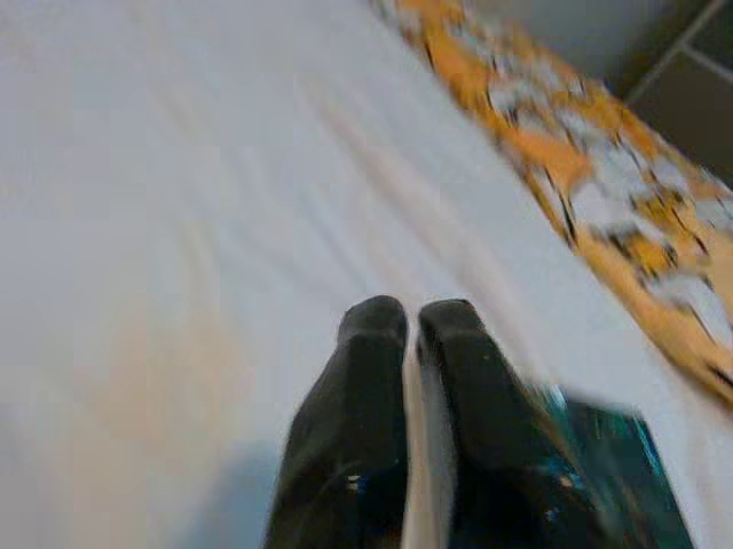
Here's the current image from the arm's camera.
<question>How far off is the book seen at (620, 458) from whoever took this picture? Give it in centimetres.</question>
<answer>24.8 centimetres</answer>
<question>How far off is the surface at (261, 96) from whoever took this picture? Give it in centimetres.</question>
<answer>33.4 centimetres</answer>
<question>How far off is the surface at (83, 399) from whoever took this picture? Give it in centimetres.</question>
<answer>14.9 centimetres</answer>
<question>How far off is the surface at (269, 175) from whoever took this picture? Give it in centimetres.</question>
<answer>27.6 centimetres</answer>
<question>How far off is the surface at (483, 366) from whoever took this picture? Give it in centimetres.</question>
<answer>7.1 centimetres</answer>
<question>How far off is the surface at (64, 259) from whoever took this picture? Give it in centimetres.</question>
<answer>17.8 centimetres</answer>
